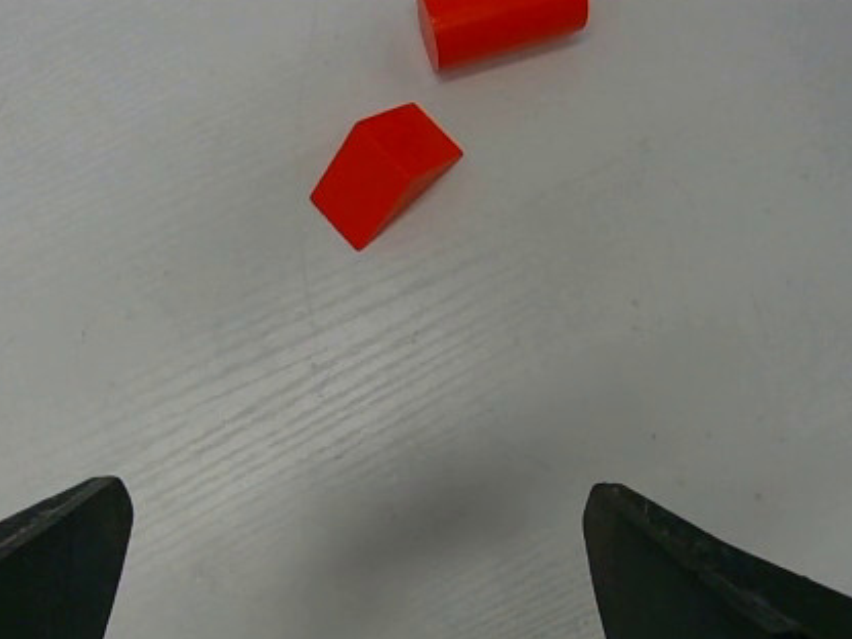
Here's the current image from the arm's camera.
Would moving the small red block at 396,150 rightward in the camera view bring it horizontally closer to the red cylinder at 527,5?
yes
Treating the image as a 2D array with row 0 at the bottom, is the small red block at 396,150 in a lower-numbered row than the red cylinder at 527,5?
yes
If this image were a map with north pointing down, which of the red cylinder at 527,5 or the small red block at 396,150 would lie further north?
the small red block
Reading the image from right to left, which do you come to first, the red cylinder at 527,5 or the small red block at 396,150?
the red cylinder
